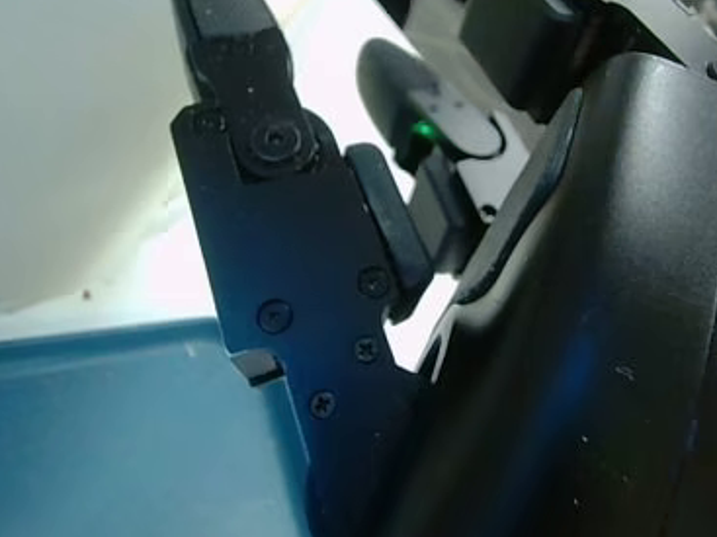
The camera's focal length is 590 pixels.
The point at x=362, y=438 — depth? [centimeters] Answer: 7.0 centimeters.
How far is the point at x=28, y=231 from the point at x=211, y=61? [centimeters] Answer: 14.9 centimeters.
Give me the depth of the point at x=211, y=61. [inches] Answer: 3.4 inches.
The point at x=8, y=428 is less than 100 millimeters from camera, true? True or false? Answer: False.
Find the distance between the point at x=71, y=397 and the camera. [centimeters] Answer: 24.0 centimeters.
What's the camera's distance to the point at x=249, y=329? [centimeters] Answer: 7.4 centimeters.
